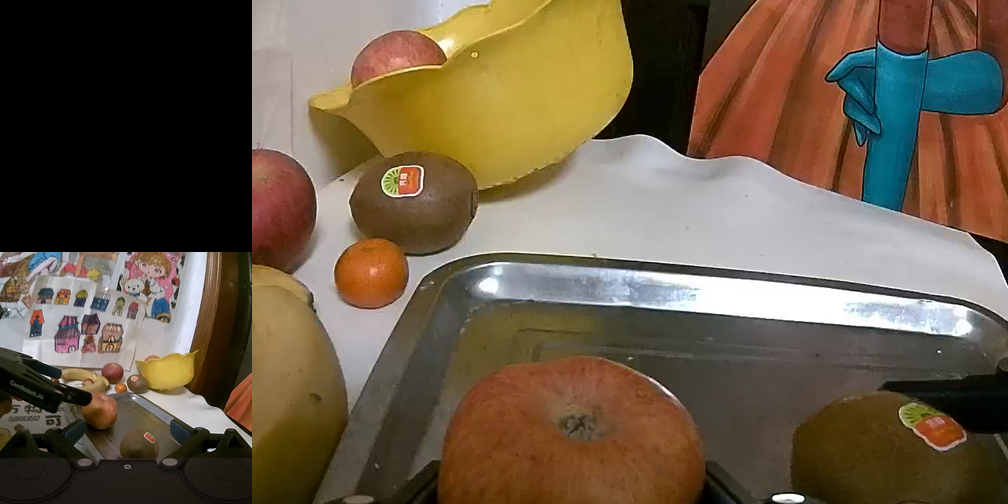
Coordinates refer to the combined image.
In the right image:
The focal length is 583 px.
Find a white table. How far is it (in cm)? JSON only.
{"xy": [725, 204], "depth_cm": 39.4}
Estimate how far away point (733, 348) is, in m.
0.24
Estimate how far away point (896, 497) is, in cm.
12.6
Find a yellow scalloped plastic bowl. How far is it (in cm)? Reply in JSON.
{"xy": [521, 101], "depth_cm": 28.5}
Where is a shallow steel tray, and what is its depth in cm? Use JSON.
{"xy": [725, 289], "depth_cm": 26.5}
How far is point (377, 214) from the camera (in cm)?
26.7
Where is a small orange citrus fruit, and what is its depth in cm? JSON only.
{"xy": [372, 274], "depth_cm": 24.3}
